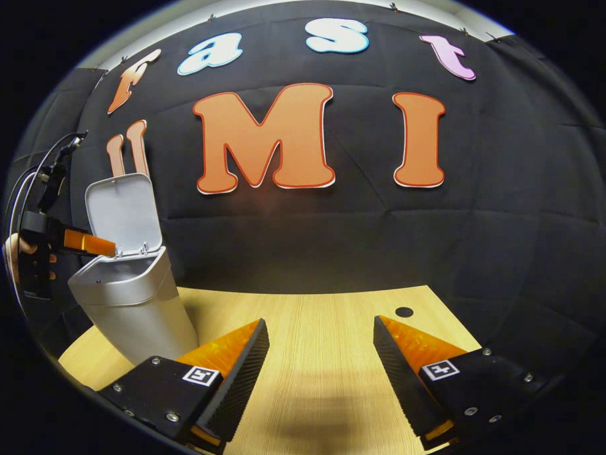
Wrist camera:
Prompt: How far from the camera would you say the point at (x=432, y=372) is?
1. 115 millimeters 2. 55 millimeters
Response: 2.

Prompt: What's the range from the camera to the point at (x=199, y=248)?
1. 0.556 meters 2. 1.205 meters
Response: 1.

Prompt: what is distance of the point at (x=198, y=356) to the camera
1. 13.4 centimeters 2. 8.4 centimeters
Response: 2.

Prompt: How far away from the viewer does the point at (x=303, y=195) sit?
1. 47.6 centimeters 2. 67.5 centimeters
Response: 1.

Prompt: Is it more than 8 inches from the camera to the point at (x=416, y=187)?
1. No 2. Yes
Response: 2.

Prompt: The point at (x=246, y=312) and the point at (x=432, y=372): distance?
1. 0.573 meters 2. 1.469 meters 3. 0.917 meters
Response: 1.

